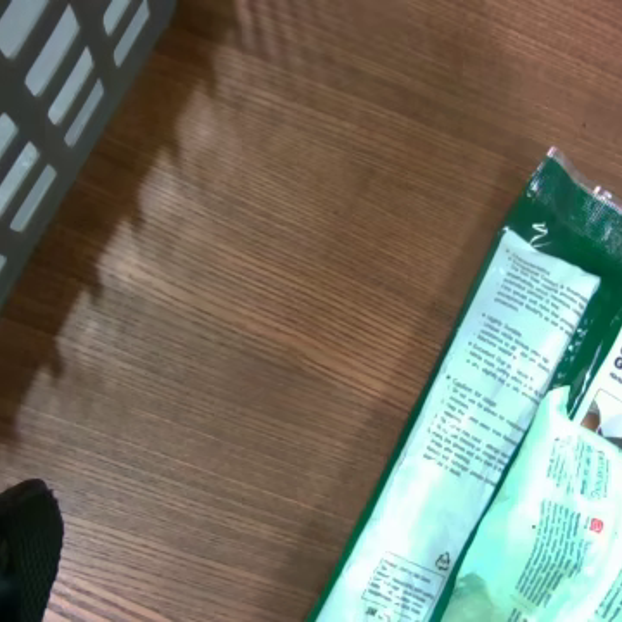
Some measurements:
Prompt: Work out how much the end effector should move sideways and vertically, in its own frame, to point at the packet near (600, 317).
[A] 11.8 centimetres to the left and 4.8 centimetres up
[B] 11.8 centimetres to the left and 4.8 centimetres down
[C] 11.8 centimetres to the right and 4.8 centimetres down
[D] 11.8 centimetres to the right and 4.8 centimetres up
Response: [C]

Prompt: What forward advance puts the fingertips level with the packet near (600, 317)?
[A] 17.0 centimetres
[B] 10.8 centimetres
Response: [A]

